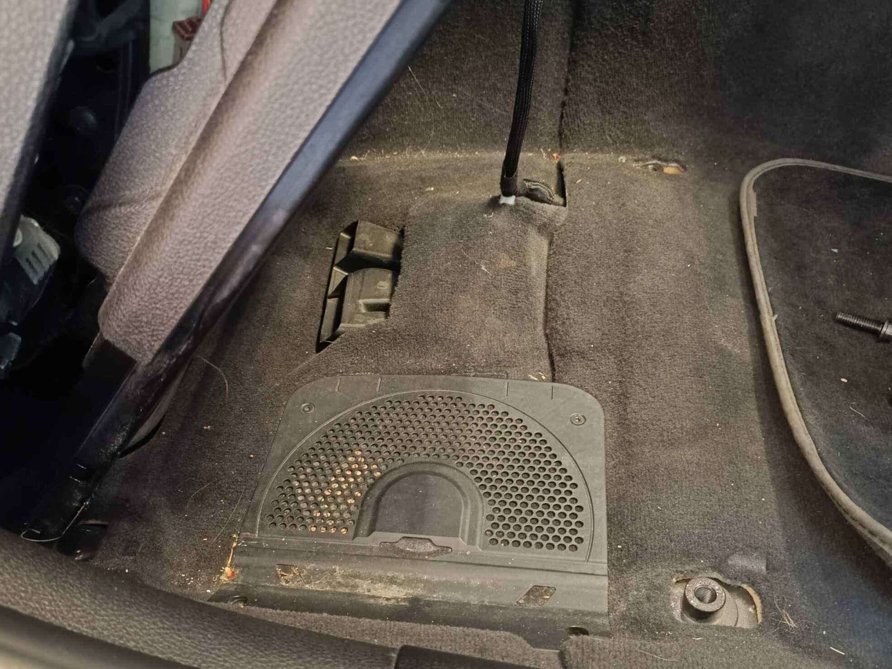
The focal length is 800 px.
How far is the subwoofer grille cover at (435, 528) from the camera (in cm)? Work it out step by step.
Endpoints: (231, 553), (608, 606)
True size ≈ 24.9 cm
Size in pixels = sqrt((608 - 231)^2 + (606 - 553)^2) = 381 px
Depth = focal length * true size / size in pixels = 800 * 24.9 / 381 = 52.3 cm
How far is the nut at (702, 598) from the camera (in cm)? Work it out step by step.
Endpoints: (683, 598), (726, 598)
True size ≈ 2.5 cm
Size in pixels = 726 - 683 = 43 px
Depth = focal length * true size / size in pixels = 800 * 2.5 / 43 = 46.5 cm
